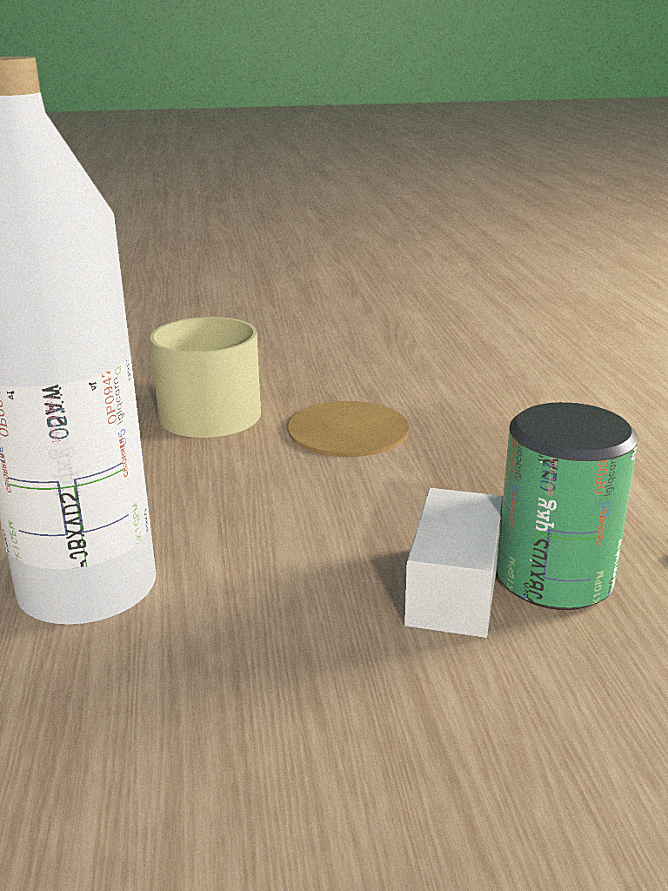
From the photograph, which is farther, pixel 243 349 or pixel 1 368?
pixel 243 349

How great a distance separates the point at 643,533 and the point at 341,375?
363 millimetres

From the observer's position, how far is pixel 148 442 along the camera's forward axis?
2.484 ft

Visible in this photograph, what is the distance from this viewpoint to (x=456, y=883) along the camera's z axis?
378mm

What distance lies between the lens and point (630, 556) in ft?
1.96

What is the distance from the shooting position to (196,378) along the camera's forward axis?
740 mm

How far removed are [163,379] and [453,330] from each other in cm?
38.4

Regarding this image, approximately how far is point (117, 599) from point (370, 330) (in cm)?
54.6

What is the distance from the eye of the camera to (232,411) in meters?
0.76

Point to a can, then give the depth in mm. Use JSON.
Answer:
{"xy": [564, 504], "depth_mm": 509}

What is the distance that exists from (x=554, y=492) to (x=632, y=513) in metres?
0.17

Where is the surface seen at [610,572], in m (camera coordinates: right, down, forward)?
(0.168, 0.077, 0.541)

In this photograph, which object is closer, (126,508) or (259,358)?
(126,508)

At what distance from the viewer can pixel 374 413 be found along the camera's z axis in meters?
0.80

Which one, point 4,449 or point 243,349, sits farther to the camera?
point 243,349

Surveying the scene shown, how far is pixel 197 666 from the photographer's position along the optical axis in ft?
1.65

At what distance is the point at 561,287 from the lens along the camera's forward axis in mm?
1151

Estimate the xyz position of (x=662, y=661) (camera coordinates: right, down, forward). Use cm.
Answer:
(18.5, 12.2, 50.3)

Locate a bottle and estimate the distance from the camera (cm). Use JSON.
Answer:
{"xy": [64, 379], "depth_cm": 47.0}
